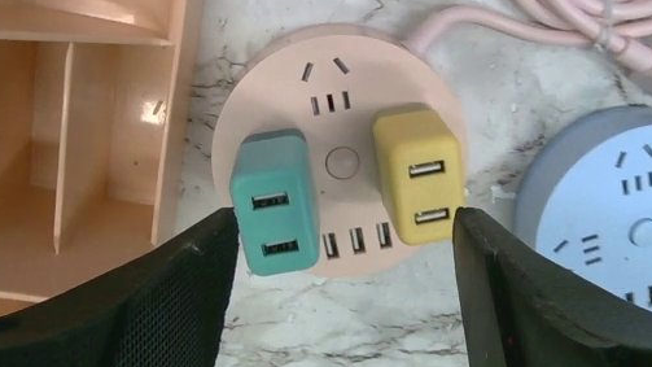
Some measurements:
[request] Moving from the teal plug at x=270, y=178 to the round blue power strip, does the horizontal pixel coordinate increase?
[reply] yes
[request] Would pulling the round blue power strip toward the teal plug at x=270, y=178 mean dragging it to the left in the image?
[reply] yes
